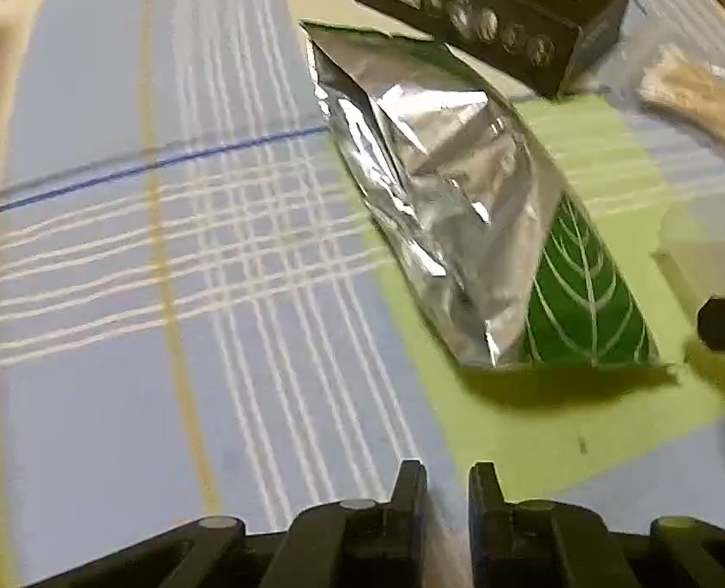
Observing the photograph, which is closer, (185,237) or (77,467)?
(77,467)

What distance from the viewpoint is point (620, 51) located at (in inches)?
12.21

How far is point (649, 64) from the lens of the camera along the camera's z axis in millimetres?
297

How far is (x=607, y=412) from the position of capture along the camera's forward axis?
0.681ft

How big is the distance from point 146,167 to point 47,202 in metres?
0.045

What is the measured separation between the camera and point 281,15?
0.314 m

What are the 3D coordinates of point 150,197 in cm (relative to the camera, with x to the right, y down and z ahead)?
(-8.6, -3.9, 24.6)

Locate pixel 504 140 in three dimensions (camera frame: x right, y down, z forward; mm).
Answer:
(49, -54, 215)

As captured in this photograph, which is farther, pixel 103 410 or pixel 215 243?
pixel 215 243

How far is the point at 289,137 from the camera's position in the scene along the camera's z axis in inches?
10.53

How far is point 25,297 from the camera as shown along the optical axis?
0.219 metres

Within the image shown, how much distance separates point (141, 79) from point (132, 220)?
87 mm

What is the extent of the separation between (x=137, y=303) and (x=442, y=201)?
113 millimetres

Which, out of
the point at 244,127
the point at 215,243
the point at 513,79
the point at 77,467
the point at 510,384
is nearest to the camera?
the point at 77,467

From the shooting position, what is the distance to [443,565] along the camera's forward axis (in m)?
0.178

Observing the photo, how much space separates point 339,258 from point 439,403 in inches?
2.61

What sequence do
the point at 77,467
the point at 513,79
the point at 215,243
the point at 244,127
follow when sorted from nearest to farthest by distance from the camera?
the point at 77,467, the point at 215,243, the point at 244,127, the point at 513,79

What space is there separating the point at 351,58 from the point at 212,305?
0.109 m

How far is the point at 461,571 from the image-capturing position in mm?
177

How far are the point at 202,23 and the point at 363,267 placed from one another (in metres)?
0.174

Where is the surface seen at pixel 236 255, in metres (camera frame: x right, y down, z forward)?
(-0.047, -0.014, 0.234)

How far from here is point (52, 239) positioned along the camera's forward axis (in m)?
0.233
